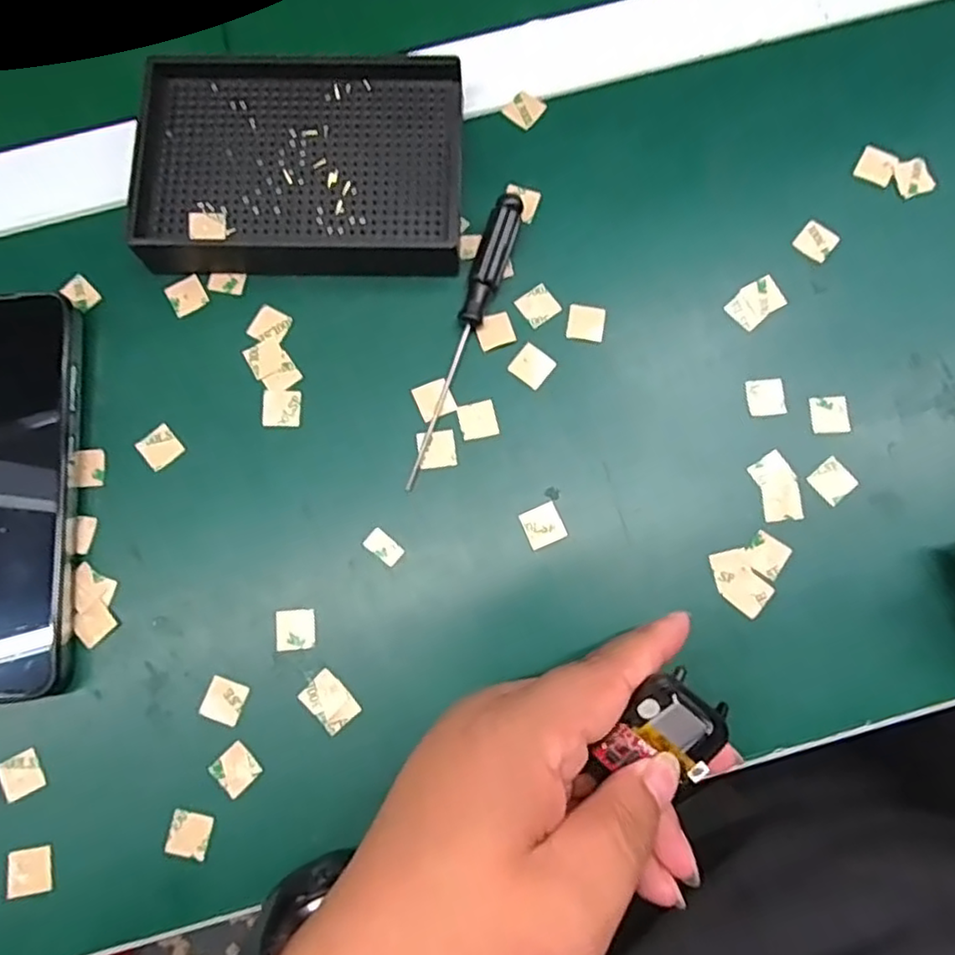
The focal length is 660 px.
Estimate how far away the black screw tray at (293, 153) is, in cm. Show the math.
Edges: (131, 167), (461, 171)
True size across the view ≈ 14.5 cm
Size in the image = √((461 - 131)² + (171 - 167)²) = 330 px
Depth = focal length × true size / size in the image = 660 × 14.5 / 330 = 29.0 cm
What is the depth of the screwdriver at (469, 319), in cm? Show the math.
Edges: (516, 192), (407, 490)
True size across the view ≈ 13.4 cm
Size in the image = √((516 - 407)² + (490 - 192)²) = 317 px
Depth = focal length × true size / size in the image = 660 × 13.4 / 317 = 27.9 cm
